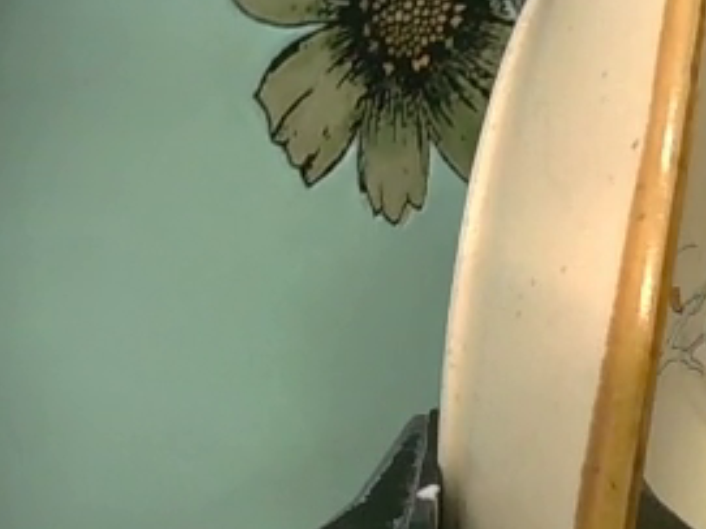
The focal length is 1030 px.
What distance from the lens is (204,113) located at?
0.212 meters

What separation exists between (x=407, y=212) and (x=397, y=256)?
0.012 metres

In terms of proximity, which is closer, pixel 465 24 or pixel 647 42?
pixel 647 42

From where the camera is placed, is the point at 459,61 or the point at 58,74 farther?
the point at 459,61

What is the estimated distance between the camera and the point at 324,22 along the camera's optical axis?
235mm

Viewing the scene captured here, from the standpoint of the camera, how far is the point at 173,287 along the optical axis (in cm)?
20.8

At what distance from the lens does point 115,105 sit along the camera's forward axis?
0.641 ft

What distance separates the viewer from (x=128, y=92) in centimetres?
19.7

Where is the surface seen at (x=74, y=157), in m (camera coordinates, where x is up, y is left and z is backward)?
(0.018, 0.047, -0.189)

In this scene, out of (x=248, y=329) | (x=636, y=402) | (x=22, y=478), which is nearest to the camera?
(x=636, y=402)

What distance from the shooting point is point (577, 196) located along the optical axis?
94 millimetres

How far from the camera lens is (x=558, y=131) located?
0.101 meters

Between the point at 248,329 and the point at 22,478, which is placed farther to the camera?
the point at 248,329

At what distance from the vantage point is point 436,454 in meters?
0.124

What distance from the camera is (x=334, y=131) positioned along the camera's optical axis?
0.240m

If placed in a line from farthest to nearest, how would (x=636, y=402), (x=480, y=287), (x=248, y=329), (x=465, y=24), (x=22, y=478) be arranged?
(x=465, y=24) > (x=248, y=329) > (x=22, y=478) > (x=480, y=287) > (x=636, y=402)

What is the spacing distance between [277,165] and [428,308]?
6.1 centimetres

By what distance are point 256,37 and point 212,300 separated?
55 millimetres

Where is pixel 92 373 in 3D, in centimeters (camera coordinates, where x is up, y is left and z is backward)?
(-2.0, 4.6, -19.3)

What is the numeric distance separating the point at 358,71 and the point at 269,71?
0.090 feet

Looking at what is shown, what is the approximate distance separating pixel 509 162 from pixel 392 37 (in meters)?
0.145

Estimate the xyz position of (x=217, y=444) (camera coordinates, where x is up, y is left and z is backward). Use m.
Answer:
(-0.037, 0.027, -0.215)

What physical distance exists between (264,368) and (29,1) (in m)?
0.088
